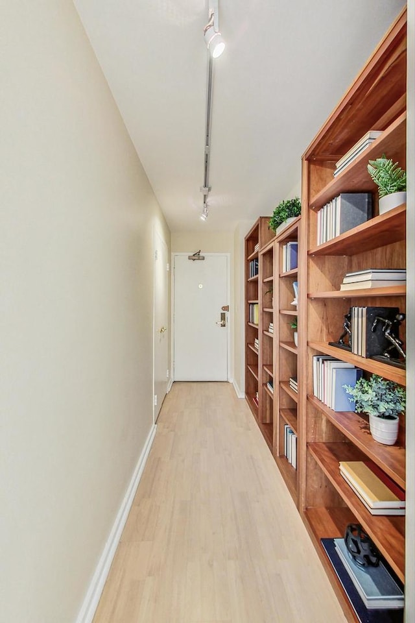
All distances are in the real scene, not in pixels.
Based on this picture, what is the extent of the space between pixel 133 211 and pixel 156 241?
101 cm

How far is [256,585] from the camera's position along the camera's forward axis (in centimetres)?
134

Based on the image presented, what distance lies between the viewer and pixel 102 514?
139 cm

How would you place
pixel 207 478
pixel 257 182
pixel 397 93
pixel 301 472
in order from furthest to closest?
pixel 257 182
pixel 207 478
pixel 301 472
pixel 397 93

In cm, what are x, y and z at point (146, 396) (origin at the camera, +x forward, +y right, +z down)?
(259, -54, 75)

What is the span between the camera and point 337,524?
63.1 inches

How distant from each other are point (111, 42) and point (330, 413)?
1963mm

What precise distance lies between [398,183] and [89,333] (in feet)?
4.38

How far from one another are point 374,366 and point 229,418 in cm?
240

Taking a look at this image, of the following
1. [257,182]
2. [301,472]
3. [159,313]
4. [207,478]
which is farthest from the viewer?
[159,313]

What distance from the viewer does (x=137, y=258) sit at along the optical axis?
2207mm

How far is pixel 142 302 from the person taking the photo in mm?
2420

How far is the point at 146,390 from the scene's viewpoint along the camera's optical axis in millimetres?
2590

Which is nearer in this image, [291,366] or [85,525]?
[85,525]

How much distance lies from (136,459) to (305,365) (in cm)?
139

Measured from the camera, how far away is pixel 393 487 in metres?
1.27

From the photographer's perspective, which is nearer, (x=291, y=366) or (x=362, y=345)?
(x=362, y=345)

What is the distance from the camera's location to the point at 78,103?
1.14 metres

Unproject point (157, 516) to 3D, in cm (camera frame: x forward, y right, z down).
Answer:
(176, -30, 123)

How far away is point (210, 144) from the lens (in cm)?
204

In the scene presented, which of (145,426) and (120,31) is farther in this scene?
(145,426)

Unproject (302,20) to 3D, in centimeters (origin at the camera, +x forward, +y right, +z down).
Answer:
(116, 38, -115)

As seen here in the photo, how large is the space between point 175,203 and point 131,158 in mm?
1289
